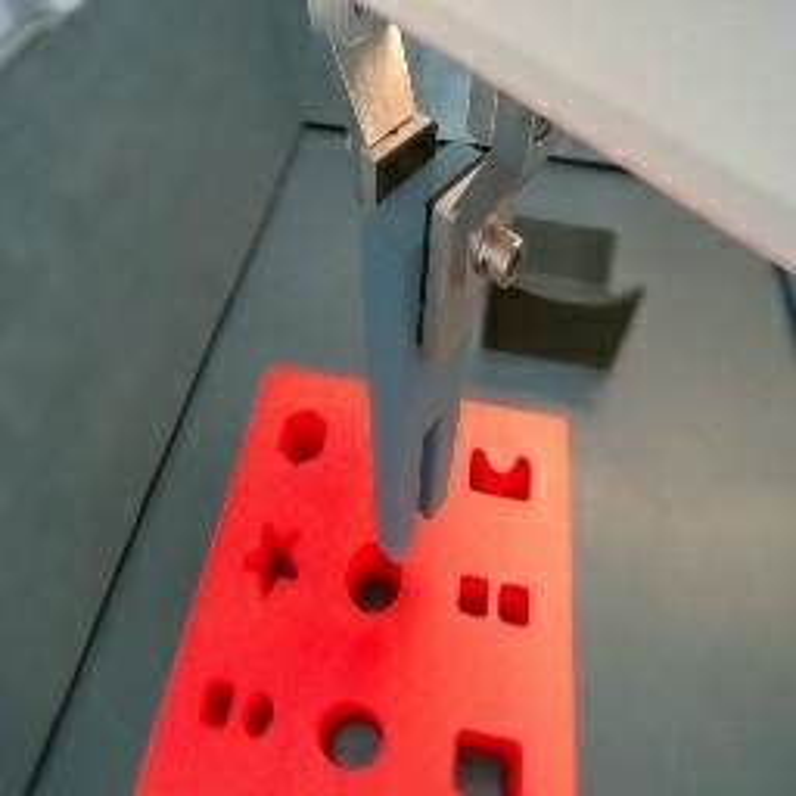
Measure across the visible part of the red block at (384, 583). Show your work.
True size ≈ 23.0 cm
Edge pixels: (203, 583), (570, 583)
Size in pixels = 570 − 203 = 367 px
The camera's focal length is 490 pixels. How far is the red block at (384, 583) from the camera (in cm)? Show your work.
Distance = focal length × true size ÷ size in pixels = 490 × 23.0 ÷ 367 = 30.7 cm
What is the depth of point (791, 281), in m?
0.479
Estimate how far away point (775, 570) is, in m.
0.354
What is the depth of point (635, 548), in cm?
36.3
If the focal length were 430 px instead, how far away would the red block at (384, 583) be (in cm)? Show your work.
Distance = focal length × true size ÷ size in pixels = 430 × 23.0 ÷ 367 = 26.9 cm
